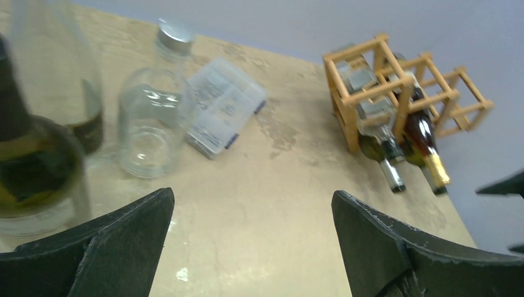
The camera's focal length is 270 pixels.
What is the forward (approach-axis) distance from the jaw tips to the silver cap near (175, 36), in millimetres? 160
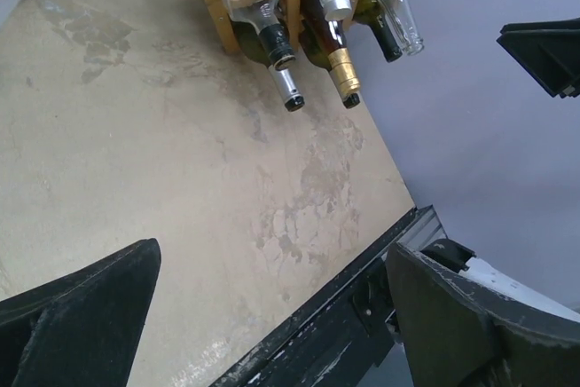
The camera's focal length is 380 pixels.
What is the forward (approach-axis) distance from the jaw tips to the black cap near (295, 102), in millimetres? 364
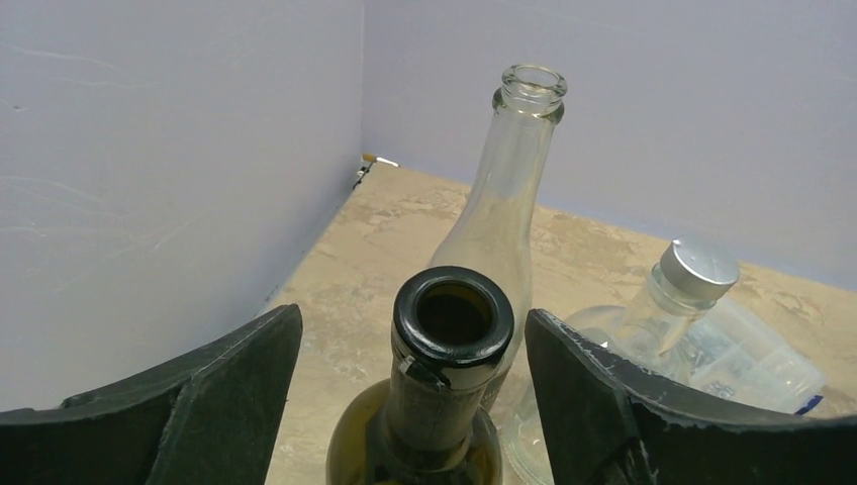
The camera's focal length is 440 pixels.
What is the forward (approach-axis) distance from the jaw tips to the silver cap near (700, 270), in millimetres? 48
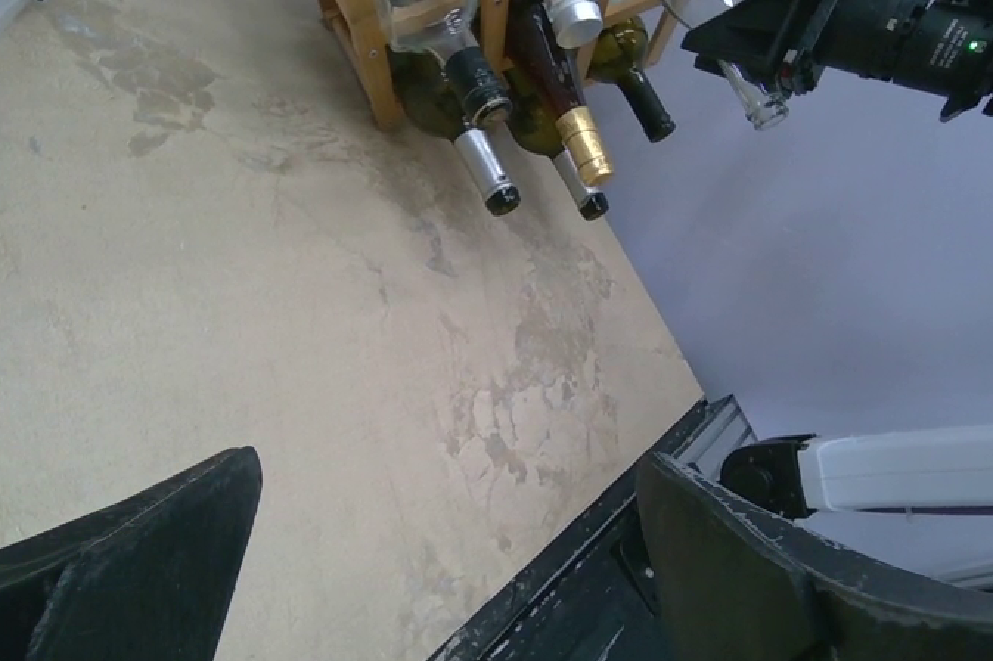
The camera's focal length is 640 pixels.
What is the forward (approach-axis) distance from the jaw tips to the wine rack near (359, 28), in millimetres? 384
